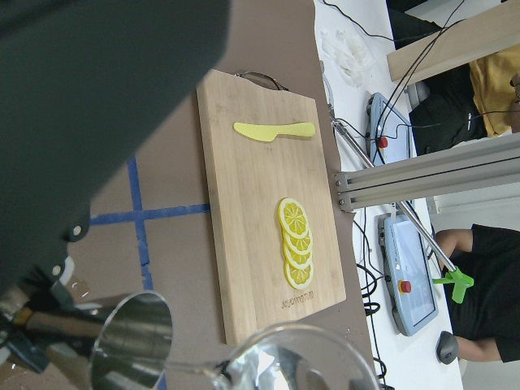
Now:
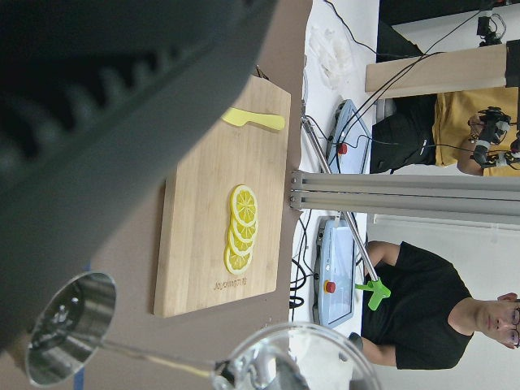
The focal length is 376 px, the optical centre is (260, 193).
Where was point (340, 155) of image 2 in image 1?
[381, 149]
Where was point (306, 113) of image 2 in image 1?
[336, 116]
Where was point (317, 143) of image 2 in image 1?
[354, 142]
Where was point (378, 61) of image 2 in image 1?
[397, 47]
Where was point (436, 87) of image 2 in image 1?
[466, 56]
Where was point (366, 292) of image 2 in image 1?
[446, 285]
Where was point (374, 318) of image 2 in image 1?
[464, 312]
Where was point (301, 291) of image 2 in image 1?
[374, 296]
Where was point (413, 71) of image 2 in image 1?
[436, 48]
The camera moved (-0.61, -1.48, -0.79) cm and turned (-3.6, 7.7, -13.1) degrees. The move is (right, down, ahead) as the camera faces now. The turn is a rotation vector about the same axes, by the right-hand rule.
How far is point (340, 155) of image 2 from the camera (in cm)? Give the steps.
Match in image 1: (381, 149)
Lens distortion: small
With the camera's turn undone = (381, 149) rotated by (3.6, -7.7, 13.1) degrees = (337, 149)
Disparity in y = 149 - 155 = -6 px, too small to triangulate
Estimated depth: about 102.6 cm
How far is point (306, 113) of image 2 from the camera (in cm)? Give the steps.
Match in image 1: (336, 116)
Lens distortion: small
With the camera's turn undone = (336, 116) rotated by (3.6, -7.7, 13.1) degrees = (303, 107)
Disparity in y = 107 - 113 = -6 px, too small to triangulate
Estimated depth: about 92.7 cm
